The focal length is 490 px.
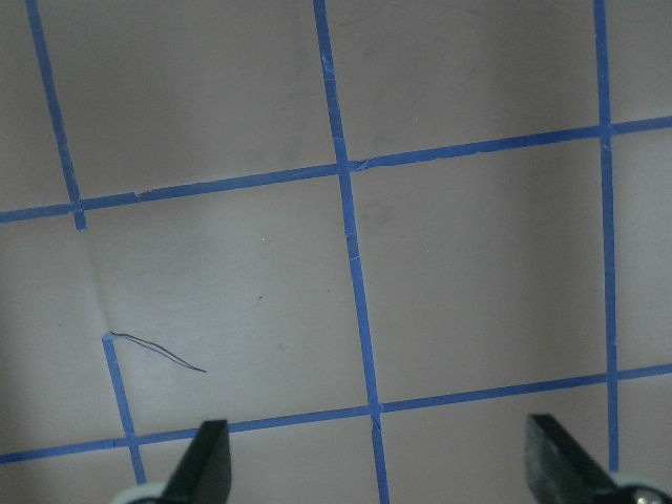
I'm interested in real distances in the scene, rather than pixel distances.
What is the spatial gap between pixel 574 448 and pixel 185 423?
17.35 inches

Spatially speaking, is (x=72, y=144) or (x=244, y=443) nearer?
(x=72, y=144)

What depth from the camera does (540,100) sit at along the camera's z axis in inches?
17.00

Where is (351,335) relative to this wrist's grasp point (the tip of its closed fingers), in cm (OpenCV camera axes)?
(0.1, 2.3, 31.2)

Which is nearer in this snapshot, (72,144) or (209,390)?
(72,144)

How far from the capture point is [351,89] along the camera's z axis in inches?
16.87

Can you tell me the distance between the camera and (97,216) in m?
0.447

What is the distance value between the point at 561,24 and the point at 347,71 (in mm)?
189

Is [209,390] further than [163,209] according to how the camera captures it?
Yes

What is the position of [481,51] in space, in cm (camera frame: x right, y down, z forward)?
(12.4, -17.4, 42.3)

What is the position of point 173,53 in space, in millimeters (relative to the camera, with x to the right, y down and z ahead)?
(-142, -172, 421)

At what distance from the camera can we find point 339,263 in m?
0.458

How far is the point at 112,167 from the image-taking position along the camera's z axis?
43.9 centimetres

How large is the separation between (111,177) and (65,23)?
13.4 centimetres

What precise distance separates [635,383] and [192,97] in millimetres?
505

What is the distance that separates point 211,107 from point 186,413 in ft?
0.970

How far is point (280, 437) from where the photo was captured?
492 millimetres

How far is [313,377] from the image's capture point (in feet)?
1.576

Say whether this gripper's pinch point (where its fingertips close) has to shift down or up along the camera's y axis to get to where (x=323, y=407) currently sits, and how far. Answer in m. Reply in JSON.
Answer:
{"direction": "down", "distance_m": 0.098}

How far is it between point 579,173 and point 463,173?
106mm

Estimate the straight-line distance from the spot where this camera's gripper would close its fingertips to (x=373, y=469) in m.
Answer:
0.380

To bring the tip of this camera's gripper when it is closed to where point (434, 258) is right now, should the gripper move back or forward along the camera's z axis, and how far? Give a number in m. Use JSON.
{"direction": "forward", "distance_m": 0.299}

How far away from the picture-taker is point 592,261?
46.1 centimetres

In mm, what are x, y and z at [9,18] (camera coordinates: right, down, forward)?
(-281, -200, 414)

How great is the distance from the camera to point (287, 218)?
450mm
